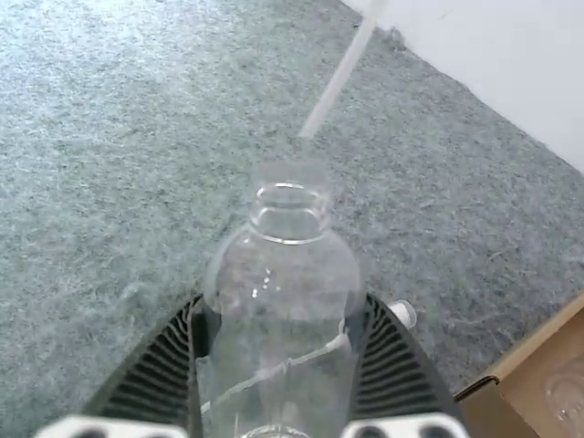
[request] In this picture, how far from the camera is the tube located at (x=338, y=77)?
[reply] 37.2 cm.
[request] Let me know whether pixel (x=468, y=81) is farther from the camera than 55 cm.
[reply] Nope.
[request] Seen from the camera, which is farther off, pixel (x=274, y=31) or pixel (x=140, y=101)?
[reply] Pixel (x=274, y=31).
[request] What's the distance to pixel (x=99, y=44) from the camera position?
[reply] 33.9 cm.
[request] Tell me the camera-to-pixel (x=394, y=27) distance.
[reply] 43.7 cm.
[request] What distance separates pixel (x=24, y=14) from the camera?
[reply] 34.7 cm.
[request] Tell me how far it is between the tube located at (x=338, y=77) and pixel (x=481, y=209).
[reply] 16.9 cm.
